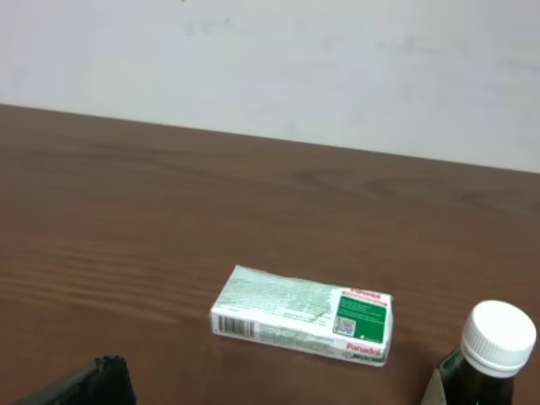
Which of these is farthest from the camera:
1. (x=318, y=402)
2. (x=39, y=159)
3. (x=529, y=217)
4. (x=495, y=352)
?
(x=39, y=159)

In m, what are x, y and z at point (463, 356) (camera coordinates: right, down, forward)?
(0.091, 0.073, 0.197)

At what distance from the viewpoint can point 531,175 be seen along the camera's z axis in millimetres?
583

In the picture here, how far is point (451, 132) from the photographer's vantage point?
22.85 inches

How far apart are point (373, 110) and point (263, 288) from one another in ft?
1.152

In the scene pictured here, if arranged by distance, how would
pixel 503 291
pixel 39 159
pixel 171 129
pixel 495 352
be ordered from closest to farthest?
pixel 495 352, pixel 503 291, pixel 39 159, pixel 171 129

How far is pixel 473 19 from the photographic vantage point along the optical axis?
1.661ft

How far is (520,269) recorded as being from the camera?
396 mm

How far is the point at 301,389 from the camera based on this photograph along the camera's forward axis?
0.282 m

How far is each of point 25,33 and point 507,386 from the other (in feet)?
2.221

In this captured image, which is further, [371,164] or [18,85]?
[18,85]

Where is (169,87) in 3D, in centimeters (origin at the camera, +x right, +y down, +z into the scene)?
(-13.1, -15.4, 62.6)

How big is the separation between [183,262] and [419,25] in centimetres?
38.8

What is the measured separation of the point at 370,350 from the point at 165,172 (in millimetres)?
336

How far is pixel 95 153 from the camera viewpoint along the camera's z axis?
0.571 meters

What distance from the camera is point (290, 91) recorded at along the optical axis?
0.596 meters

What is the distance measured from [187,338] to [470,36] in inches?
18.30

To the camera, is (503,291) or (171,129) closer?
(503,291)

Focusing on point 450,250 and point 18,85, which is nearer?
point 450,250

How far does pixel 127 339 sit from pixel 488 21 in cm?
50.7

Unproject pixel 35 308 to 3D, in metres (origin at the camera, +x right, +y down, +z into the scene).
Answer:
(-0.166, 0.076, 0.342)

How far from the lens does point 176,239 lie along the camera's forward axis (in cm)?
42.1

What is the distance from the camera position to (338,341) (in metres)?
0.290
